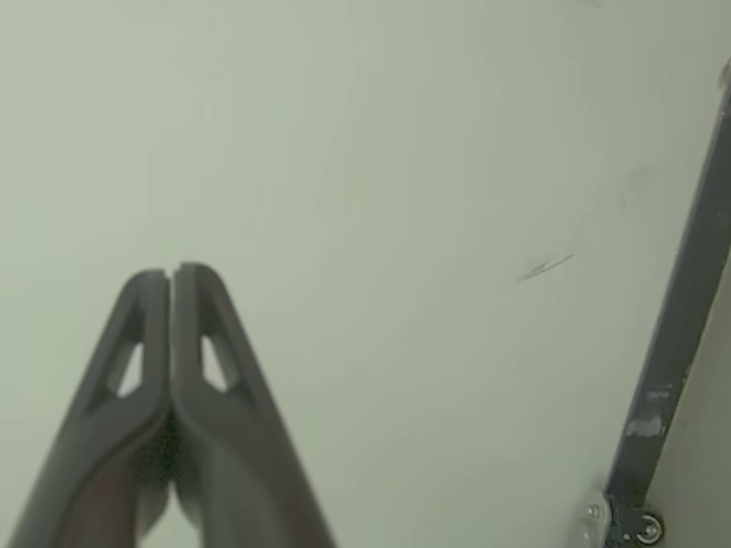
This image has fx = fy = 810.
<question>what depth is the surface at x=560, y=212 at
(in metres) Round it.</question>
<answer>Approximately 0.87 metres.</answer>
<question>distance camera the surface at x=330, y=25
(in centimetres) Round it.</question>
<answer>Approximately 73 centimetres.</answer>
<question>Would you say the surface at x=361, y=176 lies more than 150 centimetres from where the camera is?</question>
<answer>No.</answer>
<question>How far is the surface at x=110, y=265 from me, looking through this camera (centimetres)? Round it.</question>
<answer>Approximately 77 centimetres.</answer>
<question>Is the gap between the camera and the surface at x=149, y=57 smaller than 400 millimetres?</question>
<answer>No.</answer>
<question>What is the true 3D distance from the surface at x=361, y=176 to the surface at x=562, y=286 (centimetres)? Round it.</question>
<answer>Approximately 25 centimetres.</answer>
